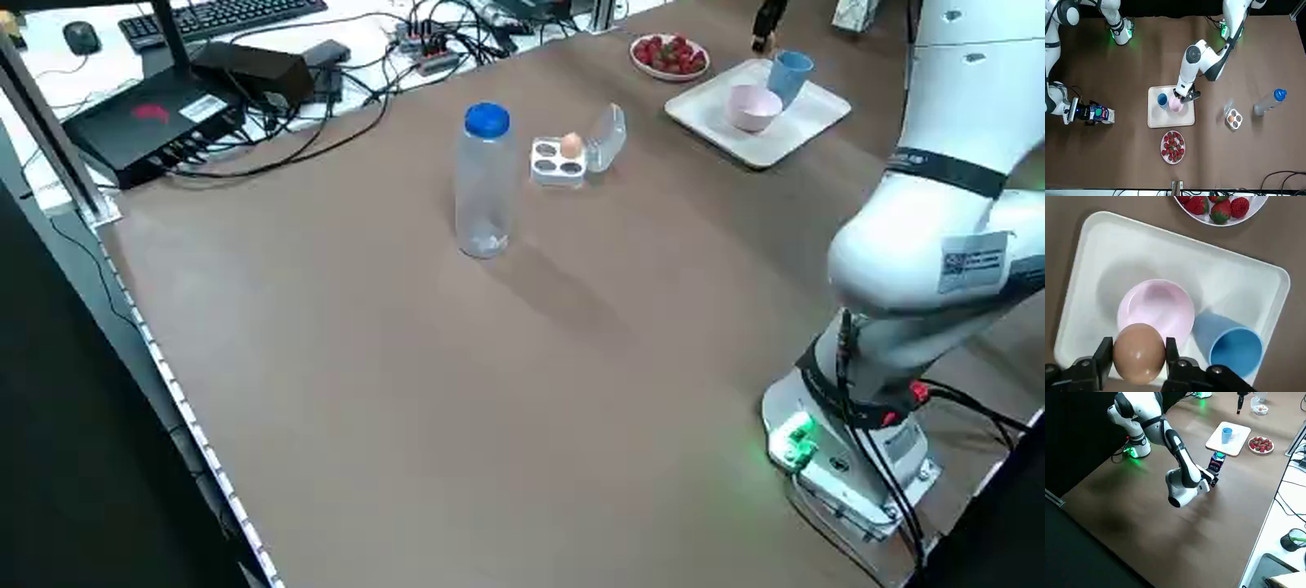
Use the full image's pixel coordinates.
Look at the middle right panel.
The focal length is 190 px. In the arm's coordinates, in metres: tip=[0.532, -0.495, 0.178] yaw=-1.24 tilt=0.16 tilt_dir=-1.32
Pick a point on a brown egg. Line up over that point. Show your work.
Brown egg: at (1138, 353)
Going straight down, the gripper lands at: (1140, 349)
Offset right in the picture ≈ -0.003 m
Offset up in the picture ≈ 0.010 m (as if seen from straight overhead; perspective puts the point's pixel below the landing spot)
Picture right, in the arm's axes = (cos(yaw), sin(yaw)) = (cos(-1.24), sin(-1.24)) = (0.325, -0.946)
Picture up, in the arm's axes = (-sin(yaw), cos(yaw)) = (0.946, 0.325)
Move = offset right · picture right + offset up · picture up = -0.003 · (0.325, -0.946) + 0.010 · (0.946, 0.325) = (0.008, 0.006) m
Goal = tip + move = (0.532, -0.495) + (0.008, 0.006) = (0.540, -0.489) m
Distance to move = √(0.008² + 0.006²) = 0.010 m
Lined up before the move (within 0.02 m)? 0.010 < 0.02, so yes
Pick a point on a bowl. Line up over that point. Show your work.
Bowl: at (1156, 306)
Going straight down, the gripper lands at: (1140, 349)
Offset right in the picture ≈ 0.042 m
Offset up in the picture ≈ -0.007 m (as if seen from straight overhead; perspective puts the point's pixel above the landing spot)
Picture right, in the arm's axes = (cos(yaw), sin(yaw)) = (cos(-1.24), sin(-1.24)) = (0.325, -0.946)
Picture up, in the arm's axes = (-sin(yaw), cos(yaw)) = (0.946, 0.325)
Move = offset right · picture right + offset up · picture up = 0.042 · (0.325, -0.946) + (-0.007) · (0.946, 0.325) = (0.007, -0.042) m
Goal = tip + move = (0.532, -0.495) + (0.007, -0.042) = (0.539, -0.537) m
Distance to move = √(0.007² + (-0.042)²) = 0.043 m
Lined up before the move (within 0.02 m)? 0.043 ≥ 0.02, so no
